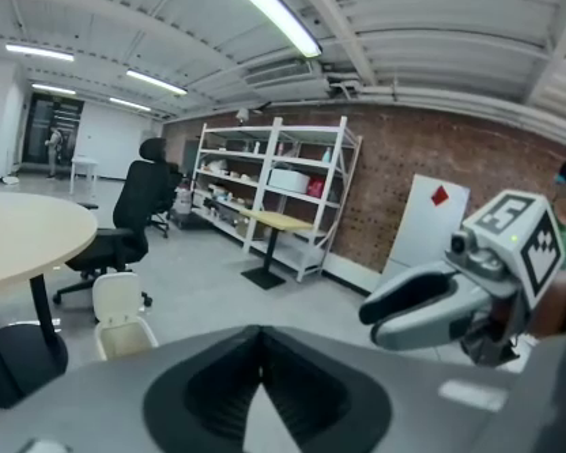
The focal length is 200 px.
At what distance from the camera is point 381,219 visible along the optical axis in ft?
8.024

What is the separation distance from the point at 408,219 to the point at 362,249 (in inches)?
35.87

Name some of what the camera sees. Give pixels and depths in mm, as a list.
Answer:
- bin (124, 327): 604 mm

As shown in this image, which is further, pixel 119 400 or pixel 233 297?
pixel 233 297

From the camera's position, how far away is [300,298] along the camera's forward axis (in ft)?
6.520

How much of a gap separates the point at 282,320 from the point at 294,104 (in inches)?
121.49

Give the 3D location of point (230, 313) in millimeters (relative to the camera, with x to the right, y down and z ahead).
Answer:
(-385, 666, 1436)

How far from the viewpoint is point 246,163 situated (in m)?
3.652

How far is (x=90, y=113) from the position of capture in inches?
151.50

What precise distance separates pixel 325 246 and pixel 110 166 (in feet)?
20.786

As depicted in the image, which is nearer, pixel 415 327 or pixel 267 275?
pixel 415 327

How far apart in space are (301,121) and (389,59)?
154.0cm

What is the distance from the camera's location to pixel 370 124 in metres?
2.468

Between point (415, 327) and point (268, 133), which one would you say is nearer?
point (415, 327)

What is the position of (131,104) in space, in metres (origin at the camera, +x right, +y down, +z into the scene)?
(-3.997, -3.399, 4.112)

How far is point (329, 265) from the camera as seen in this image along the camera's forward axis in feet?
9.052

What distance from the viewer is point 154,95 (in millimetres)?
4312

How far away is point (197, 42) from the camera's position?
2035 mm
